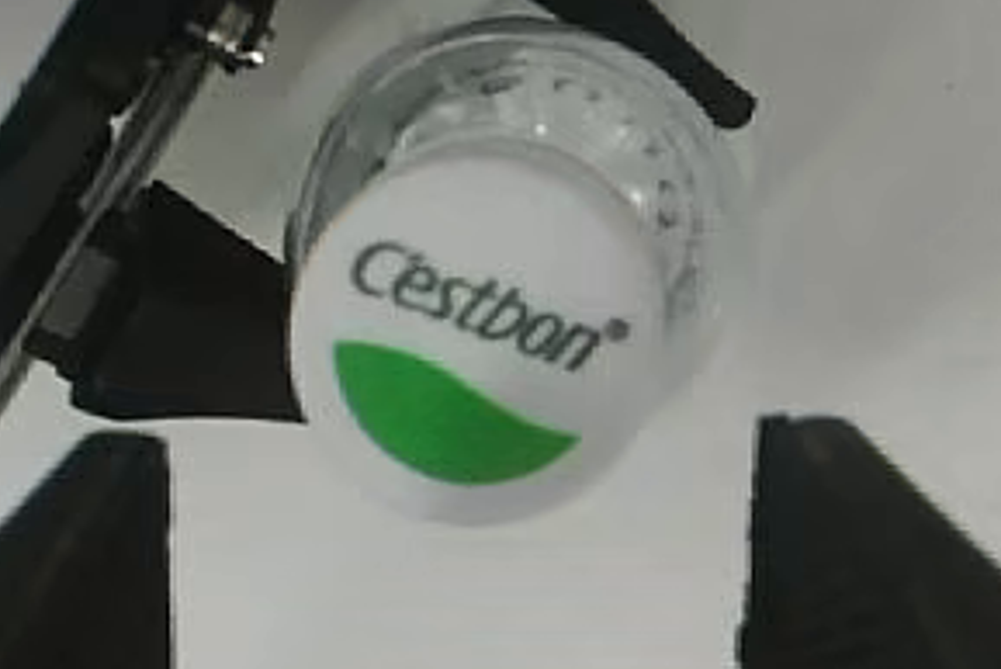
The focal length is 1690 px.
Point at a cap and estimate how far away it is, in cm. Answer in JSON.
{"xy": [483, 365], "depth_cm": 13.1}
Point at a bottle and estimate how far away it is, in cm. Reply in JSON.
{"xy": [514, 244], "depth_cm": 13.0}
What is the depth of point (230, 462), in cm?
33.0
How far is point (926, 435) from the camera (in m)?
0.32
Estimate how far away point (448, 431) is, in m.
0.13
